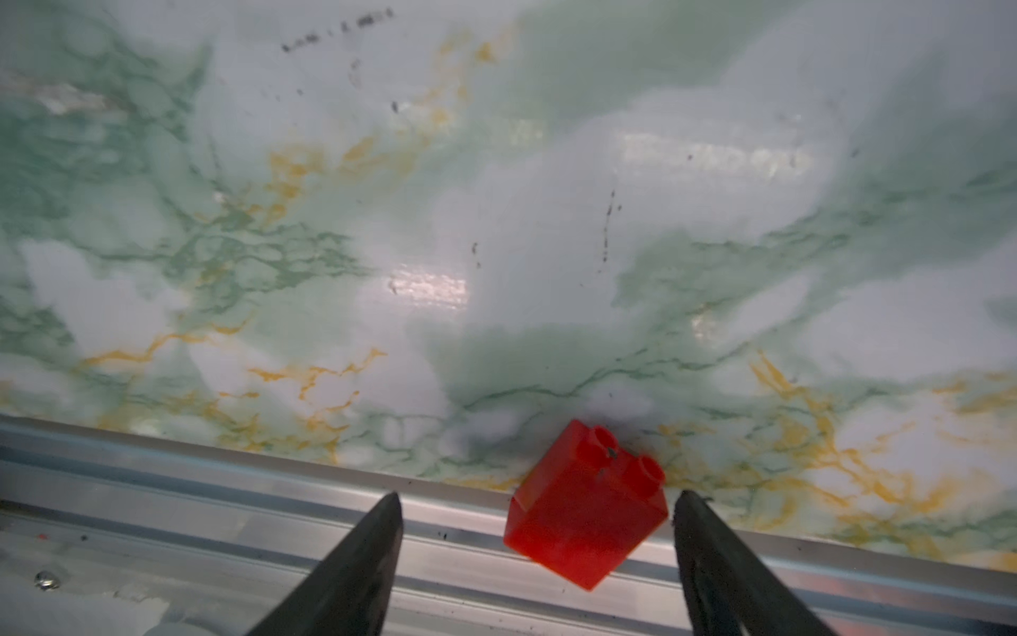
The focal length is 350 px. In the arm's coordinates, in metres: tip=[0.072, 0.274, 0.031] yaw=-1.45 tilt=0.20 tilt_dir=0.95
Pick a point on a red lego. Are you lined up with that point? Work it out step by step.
Red lego: pixel (588, 506)
Where the gripper would land: (535, 495)
Error right in the picture ≈ 0.015 m
Error up in the picture ≈ -0.001 m
Picture right, in the arm's axes = (cos(yaw), sin(yaw)) = (cos(-1.45), sin(-1.45)) = (0.121, -0.993)
Picture up, in the arm's axes = (-sin(yaw), cos(yaw)) = (0.993, 0.121)
Move = error right · picture right + error up · picture up = 0.015 · (0.121, -0.993) + (-0.001) · (0.993, 0.121) = (0.001, -0.015) m
Target = tip + move = (0.072, 0.274) + (0.001, -0.015) = (0.073, 0.259) m
Length of the move = √(0.001² + (-0.015)²) = 0.015 m
Lined up (within 0.02 m)? 0.015 < 0.02, so yes
